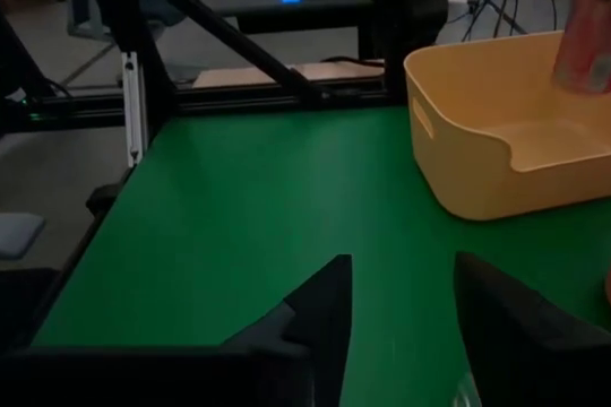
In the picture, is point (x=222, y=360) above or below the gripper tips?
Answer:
In the picture, point (x=222, y=360) is below the gripper tips.
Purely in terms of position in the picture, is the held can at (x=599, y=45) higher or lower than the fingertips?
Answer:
In the picture, the held can at (x=599, y=45) appears higher than the fingertips.
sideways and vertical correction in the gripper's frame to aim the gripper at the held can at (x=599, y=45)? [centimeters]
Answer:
You'd move 21 cm right and 8 cm up.
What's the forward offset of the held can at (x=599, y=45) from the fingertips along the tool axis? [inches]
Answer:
Estimated 11 in.
